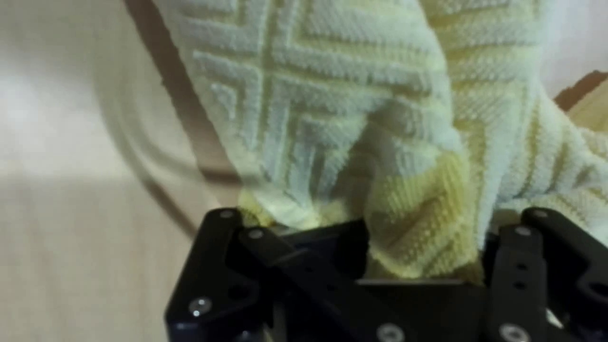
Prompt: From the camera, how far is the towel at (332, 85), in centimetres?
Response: 11.5 centimetres or so.

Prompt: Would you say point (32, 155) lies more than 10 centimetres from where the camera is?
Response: yes

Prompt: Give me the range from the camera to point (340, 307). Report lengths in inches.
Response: Around 3.0 inches.

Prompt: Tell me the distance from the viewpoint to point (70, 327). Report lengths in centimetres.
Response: Approximately 15.2 centimetres.

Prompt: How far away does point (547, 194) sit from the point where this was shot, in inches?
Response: Approximately 4.9 inches.

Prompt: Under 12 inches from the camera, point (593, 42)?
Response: yes

